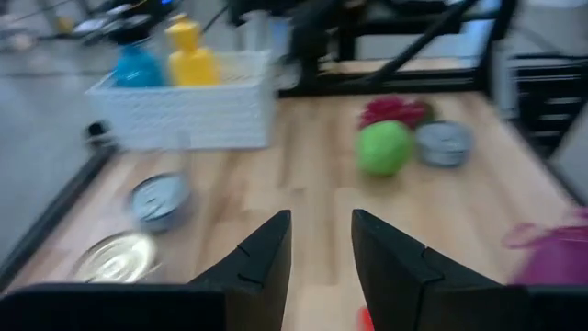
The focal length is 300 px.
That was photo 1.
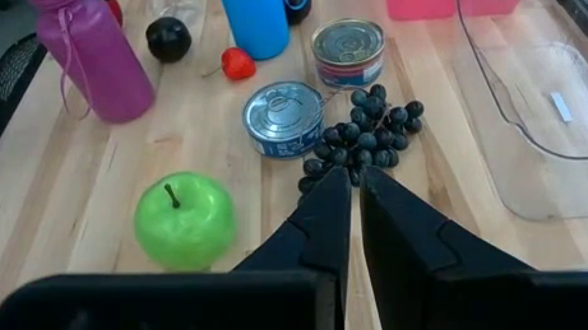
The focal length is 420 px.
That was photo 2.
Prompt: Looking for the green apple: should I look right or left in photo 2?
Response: left

